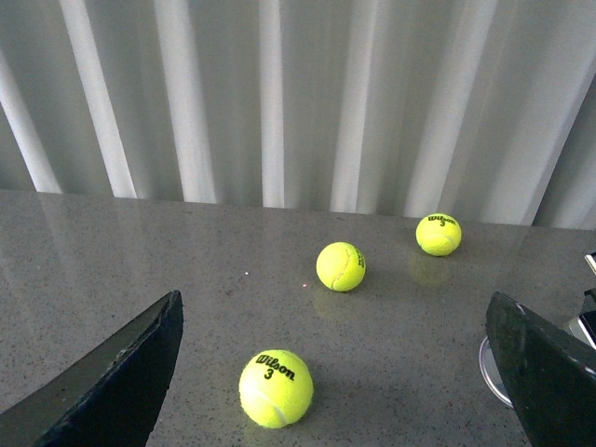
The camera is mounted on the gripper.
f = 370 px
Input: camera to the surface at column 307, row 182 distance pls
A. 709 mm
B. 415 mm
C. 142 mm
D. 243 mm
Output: A. 709 mm
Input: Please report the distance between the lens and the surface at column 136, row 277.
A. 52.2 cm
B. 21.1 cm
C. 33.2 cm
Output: A. 52.2 cm
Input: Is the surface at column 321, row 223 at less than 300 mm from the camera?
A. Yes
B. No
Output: B. No
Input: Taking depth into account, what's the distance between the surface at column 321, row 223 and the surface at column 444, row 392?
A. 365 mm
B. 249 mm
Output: A. 365 mm
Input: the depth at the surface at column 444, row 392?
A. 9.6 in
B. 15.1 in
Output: B. 15.1 in
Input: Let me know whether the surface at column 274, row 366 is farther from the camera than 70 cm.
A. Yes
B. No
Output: B. No
